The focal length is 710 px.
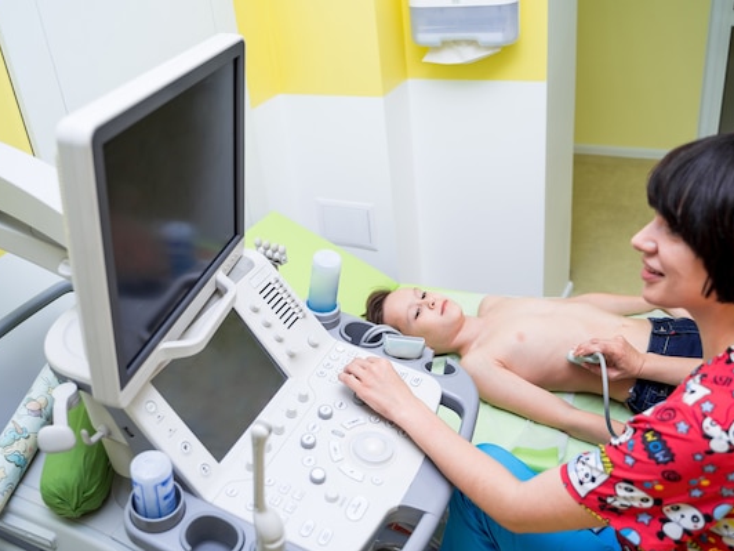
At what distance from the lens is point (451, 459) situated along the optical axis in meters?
1.09

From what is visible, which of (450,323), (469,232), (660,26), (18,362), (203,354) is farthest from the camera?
(660,26)

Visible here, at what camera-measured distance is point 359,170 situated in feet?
7.47

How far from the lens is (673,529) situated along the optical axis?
928 mm

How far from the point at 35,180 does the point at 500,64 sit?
1477mm

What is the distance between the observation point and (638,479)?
2.99 feet

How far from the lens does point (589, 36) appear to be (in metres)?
3.86

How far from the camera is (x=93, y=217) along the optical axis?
760mm

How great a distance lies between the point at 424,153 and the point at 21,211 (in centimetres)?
154

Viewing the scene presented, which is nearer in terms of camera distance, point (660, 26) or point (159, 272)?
point (159, 272)

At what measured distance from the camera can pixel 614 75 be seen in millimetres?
3891

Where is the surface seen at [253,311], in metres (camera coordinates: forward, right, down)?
(1.25, -0.20, 0.06)

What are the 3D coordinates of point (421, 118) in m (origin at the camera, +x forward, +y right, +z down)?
(2.31, 0.18, -0.51)

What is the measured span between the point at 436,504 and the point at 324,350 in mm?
386

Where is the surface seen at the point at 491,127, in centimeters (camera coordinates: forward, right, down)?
(222, 39, -46)

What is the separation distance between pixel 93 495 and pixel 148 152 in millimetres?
584

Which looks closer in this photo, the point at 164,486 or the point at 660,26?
the point at 164,486

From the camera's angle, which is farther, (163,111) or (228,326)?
(228,326)

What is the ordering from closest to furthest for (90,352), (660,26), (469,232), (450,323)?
1. (90,352)
2. (450,323)
3. (469,232)
4. (660,26)

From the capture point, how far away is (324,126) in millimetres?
2275

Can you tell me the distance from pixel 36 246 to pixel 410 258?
155 centimetres

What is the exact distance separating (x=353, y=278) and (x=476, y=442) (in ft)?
2.15

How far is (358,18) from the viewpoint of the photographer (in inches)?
80.8
